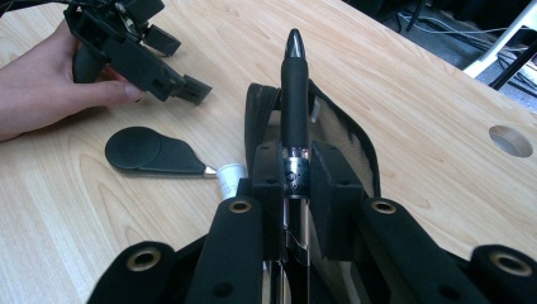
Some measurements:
At its longest, the black teardrop-shaped fob measures roughly 76 mm.
The distance of the black teardrop-shaped fob located at (x=141, y=151) from the small white cap located at (x=232, y=172) is about 86 mm.
